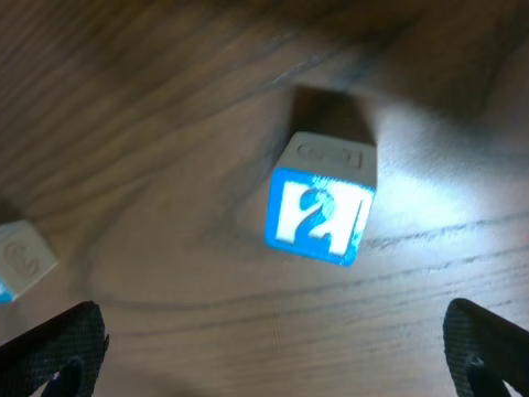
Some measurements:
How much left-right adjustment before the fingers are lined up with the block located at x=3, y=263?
Left: 13.1 cm
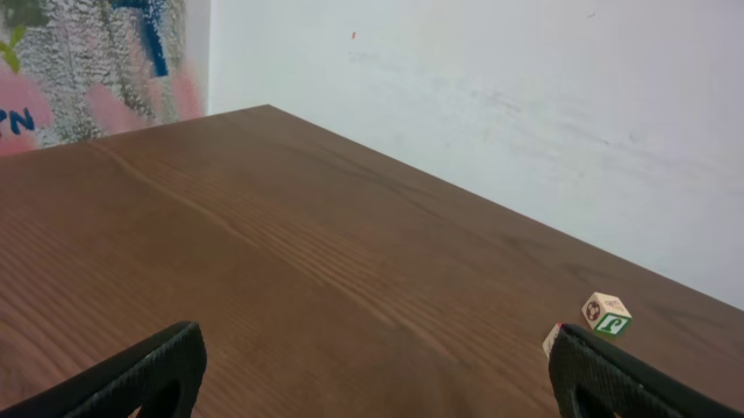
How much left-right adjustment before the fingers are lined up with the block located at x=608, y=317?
Right: 24.3 cm
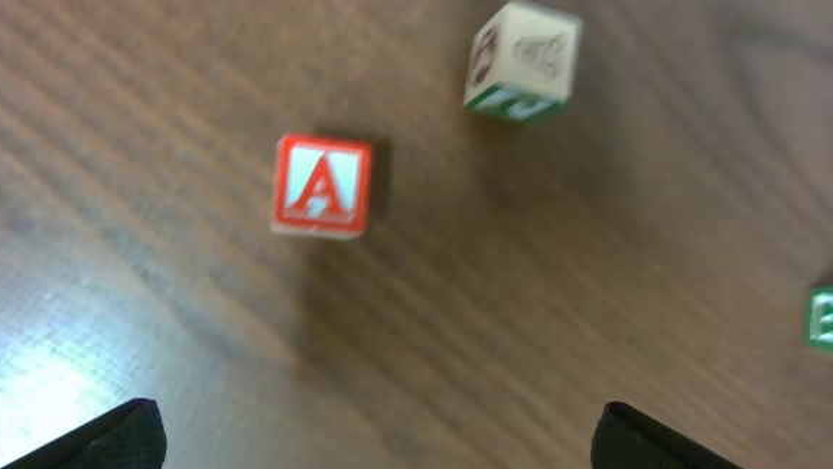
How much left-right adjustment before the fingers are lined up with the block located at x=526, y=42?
Right: 5.5 cm
